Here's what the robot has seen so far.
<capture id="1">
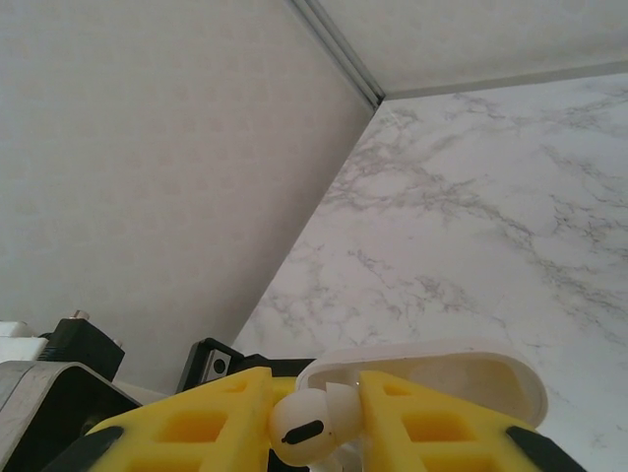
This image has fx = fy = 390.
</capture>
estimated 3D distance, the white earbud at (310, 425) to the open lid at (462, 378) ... 39 mm
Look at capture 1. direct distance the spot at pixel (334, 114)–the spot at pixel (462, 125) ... 291 mm
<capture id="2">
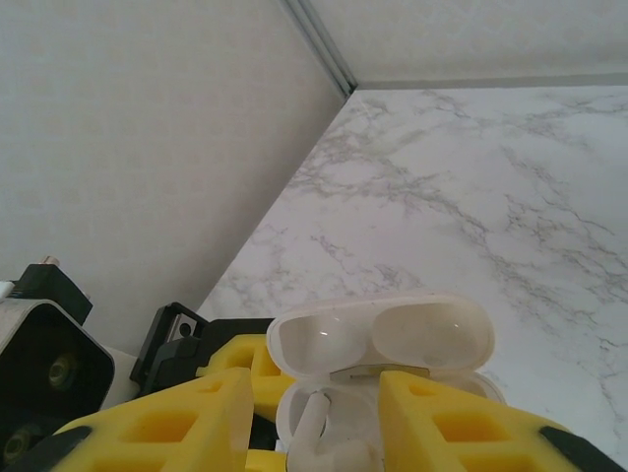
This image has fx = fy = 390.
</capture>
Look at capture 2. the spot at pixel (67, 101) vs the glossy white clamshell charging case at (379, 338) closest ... the glossy white clamshell charging case at (379, 338)
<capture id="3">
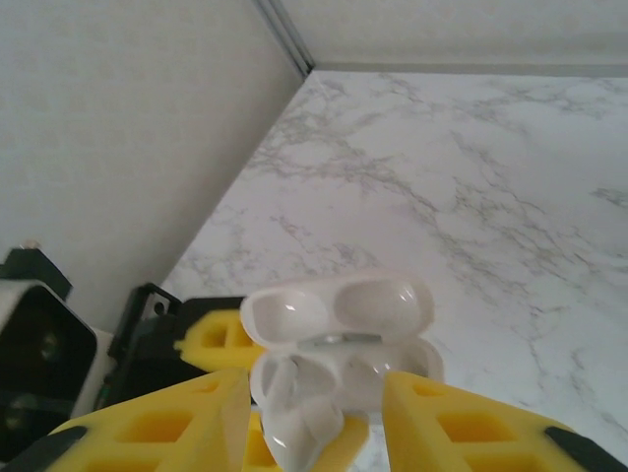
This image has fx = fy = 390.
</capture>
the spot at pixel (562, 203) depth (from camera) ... 430 mm
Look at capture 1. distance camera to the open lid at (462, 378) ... 94 mm
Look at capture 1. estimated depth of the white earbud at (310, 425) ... 83 mm
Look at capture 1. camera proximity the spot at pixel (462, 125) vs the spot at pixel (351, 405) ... the spot at pixel (351, 405)
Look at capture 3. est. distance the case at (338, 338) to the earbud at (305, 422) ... 26 mm
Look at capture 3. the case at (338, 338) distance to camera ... 122 mm
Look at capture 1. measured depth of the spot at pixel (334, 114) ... 812 mm
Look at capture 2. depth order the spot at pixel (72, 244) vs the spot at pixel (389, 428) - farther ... the spot at pixel (72, 244)
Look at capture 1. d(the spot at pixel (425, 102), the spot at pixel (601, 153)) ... 327 mm
